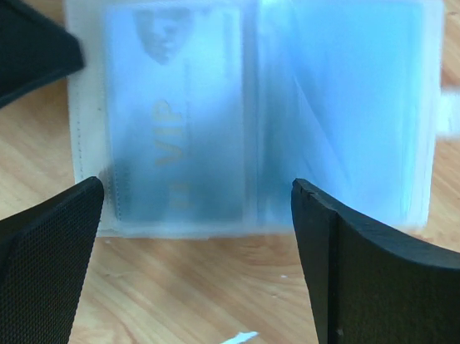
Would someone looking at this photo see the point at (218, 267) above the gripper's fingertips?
no
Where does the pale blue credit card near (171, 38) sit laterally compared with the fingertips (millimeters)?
left: 10
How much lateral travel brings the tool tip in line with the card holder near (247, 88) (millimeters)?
right: 21
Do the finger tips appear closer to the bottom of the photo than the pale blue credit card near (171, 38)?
yes
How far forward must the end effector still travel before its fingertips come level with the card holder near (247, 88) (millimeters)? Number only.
33
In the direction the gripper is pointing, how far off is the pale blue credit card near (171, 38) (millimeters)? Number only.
45
